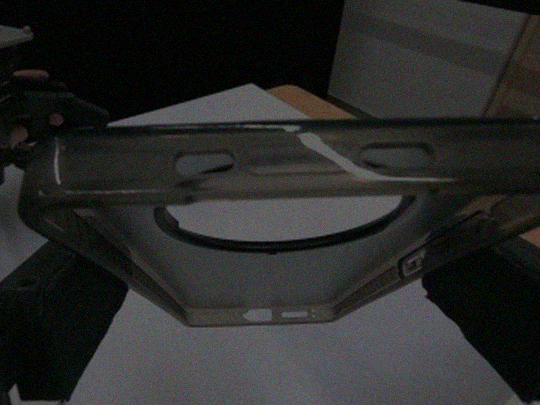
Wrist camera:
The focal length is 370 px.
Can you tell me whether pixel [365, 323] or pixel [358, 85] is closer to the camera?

pixel [365, 323]

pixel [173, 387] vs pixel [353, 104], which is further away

pixel [353, 104]

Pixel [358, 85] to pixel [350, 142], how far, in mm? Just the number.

1847

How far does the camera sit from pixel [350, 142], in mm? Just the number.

47

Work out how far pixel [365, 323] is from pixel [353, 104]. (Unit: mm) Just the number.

1658

